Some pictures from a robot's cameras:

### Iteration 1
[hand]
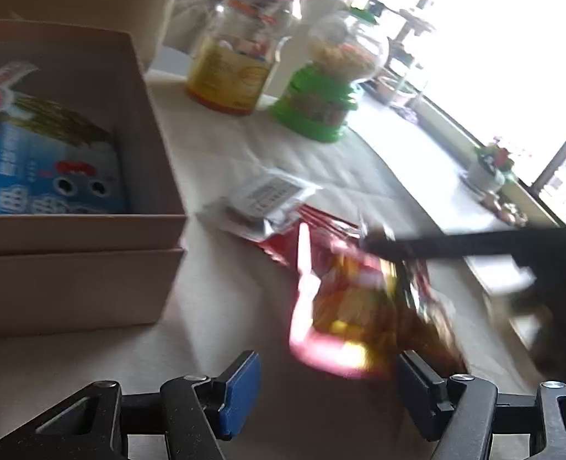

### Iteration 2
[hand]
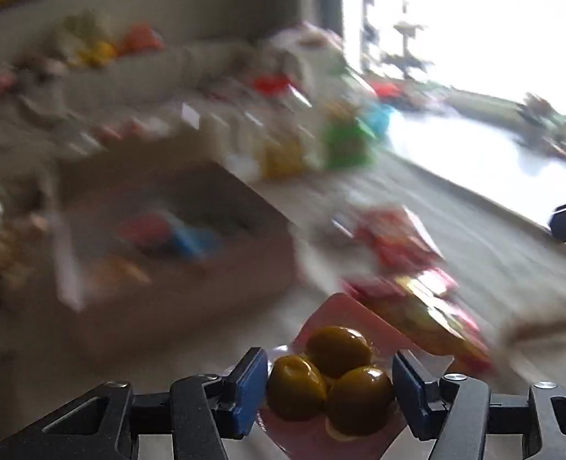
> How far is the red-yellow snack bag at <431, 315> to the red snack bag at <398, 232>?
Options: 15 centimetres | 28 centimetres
15 centimetres
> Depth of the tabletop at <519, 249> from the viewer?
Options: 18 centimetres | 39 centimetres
39 centimetres
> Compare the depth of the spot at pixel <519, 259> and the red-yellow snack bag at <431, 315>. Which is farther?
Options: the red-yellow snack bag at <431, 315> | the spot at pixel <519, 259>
the spot at pixel <519, 259>
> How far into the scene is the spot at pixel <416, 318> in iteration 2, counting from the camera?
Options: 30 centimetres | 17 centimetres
30 centimetres
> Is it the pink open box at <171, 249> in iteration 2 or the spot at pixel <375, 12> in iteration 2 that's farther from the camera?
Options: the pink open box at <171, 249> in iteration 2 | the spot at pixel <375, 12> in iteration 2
the spot at pixel <375, 12> in iteration 2
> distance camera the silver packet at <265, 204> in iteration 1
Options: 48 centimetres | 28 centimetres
28 centimetres
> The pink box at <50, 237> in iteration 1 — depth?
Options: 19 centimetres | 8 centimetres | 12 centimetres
12 centimetres
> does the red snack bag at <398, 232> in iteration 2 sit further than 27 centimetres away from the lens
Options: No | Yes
Yes
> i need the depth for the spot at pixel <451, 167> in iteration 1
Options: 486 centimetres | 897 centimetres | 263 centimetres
263 centimetres
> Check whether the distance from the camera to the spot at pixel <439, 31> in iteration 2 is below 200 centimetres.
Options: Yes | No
No
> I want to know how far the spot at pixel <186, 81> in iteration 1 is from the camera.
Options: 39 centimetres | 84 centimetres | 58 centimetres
39 centimetres
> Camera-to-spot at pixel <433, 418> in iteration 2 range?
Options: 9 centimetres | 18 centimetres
9 centimetres
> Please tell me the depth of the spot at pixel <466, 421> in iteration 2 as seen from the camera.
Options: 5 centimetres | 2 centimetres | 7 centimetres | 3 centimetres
7 centimetres
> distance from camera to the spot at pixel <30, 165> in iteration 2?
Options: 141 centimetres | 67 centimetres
141 centimetres
